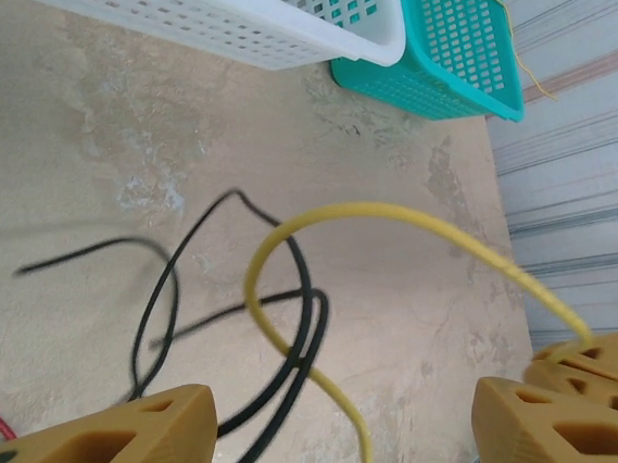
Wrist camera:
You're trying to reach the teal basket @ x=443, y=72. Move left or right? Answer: right
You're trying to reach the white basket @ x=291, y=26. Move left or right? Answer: left
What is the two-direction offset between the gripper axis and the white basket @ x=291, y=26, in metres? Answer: left by 0.026, then up by 0.077
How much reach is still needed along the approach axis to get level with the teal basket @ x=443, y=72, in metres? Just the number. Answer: 0.303
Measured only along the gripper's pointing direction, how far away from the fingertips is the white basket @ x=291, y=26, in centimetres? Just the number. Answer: 17.6
